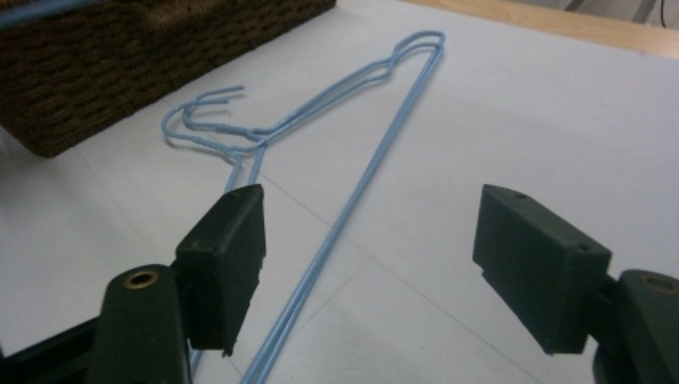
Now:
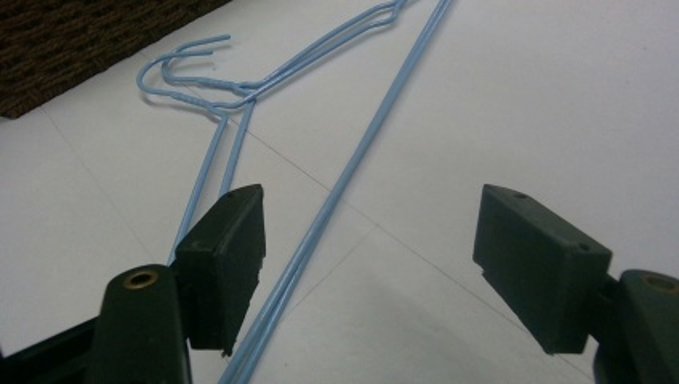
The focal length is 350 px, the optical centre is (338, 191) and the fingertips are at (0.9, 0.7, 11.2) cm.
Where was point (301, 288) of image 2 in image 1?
[306, 312]
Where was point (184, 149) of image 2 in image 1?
[203, 188]
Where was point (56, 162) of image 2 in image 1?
[88, 197]
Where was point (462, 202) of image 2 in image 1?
[450, 236]
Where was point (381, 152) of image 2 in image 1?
[377, 192]
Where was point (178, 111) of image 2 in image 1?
[198, 153]
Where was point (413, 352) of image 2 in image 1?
[402, 368]
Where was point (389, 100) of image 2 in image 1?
[385, 146]
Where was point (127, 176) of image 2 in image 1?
[152, 211]
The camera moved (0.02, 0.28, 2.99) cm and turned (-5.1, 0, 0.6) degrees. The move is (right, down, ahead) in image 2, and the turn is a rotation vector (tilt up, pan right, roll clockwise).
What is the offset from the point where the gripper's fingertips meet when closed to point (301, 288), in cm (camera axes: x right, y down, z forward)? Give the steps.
Same point in image 1: (306, 312)
Lens distortion: small
Corrected for the turn = (306, 312) rotated by (5.1, 0, -0.6) degrees = (308, 278)
Shift in y = 278 - 288 = -10 px
Pixels from centre = 278 - 191 = 87 px
Depth = (focal length * move down - pixels from centre * move ahead) / shift = (350 * 0.28 - 87 * 2.99) / (-10) = (98 - 260.13) / (-10) = -162.13 / (-10) = 16.2 cm
Right of the camera = (x - centre x) * depth / focal length = (301 - 338) * 16.2 / 350 = -1.7 cm
Down from the camera = (y - centre y) * depth / focal length = (288 - 191) * 16.2 / 350 = 4.5 cm
Offset = (right, down, depth) - fingertips = (-1.7, 4.5, 16.2) - (0.9, 0.7, 11.2) = (-2.6, 3.8, 5.0) cm
If I closed now, would that point be between the fingertips? no
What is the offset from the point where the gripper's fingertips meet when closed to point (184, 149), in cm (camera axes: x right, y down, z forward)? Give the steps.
Same point in image 1: (203, 188)
Lens distortion: small
Corrected for the turn = (203, 188) rotated by (5.1, 0, -0.6) degrees = (202, 158)
Shift in x = 202 - 184 = 18 px
Pixels from centre = 202 - 338 = -136 px
Depth = (focal length * move right - pixels from centre * move ahead) / shift = (350 * 0.02 - (-136) * 2.99) / 18 = (7 - (-406.64)) / 18 = 413.64 / 18 = 23.0 cm
Right of the camera = (x - centre x) * depth / focal length = (184 - 338) * 23.0 / 350 = -10.1 cm
Down from the camera = (y - centre y) * depth / focal length = (149 - 191) * 23.0 / 350 = -2.8 cm
Offset = (right, down, depth) - fingertips = (-10.1, -2.8, 23.0) - (0.9, 0.7, 11.2) = (-11.0, -3.5, 11.8) cm
If I closed now, would that point be between the fingertips? no
